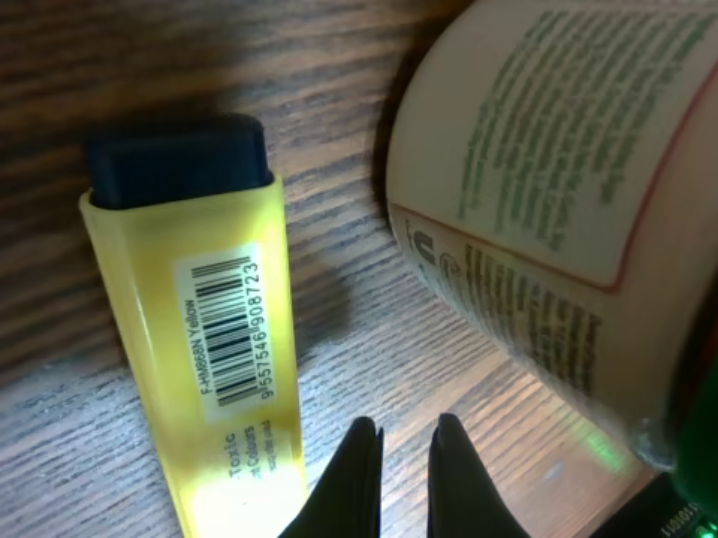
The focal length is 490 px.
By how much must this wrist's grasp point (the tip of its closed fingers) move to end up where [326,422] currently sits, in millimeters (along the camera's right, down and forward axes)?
(-14, 2, 21)

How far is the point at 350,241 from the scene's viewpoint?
0.096m

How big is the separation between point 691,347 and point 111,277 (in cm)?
6.9

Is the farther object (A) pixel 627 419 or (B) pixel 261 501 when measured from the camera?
(B) pixel 261 501

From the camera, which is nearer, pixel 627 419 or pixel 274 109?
pixel 627 419

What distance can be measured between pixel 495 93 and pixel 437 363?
7.9 cm

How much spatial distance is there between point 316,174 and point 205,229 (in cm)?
2.5

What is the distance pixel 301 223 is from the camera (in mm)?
89

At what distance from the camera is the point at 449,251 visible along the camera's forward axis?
0.075m

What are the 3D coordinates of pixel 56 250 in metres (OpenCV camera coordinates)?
(-0.043, -0.003, 0.072)

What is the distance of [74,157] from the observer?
0.068 m

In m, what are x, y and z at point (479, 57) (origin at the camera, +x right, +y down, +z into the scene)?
(0.017, -0.031, 0.069)

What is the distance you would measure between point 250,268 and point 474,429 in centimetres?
10.8

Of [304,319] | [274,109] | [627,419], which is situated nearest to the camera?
[627,419]

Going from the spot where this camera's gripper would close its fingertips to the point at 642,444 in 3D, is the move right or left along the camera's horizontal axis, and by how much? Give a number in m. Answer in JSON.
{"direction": "right", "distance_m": 0.027}

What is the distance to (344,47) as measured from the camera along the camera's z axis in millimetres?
78

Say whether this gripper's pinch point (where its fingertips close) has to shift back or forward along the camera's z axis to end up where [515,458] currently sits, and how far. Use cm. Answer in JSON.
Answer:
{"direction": "forward", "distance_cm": 8.1}

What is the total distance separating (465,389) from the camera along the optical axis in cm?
13.9

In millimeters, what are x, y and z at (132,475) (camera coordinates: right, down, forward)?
(-43, 40, 96)

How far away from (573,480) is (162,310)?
21.6 cm

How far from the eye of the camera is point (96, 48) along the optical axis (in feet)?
0.208

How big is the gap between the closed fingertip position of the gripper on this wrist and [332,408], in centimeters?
2.4

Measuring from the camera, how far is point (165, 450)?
84 millimetres

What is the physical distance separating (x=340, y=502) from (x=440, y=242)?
0.131 ft

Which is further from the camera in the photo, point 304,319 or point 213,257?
point 304,319

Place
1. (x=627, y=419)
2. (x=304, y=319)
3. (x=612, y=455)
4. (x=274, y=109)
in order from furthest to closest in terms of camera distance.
(x=612, y=455) → (x=304, y=319) → (x=274, y=109) → (x=627, y=419)

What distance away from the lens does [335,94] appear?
8.1 cm
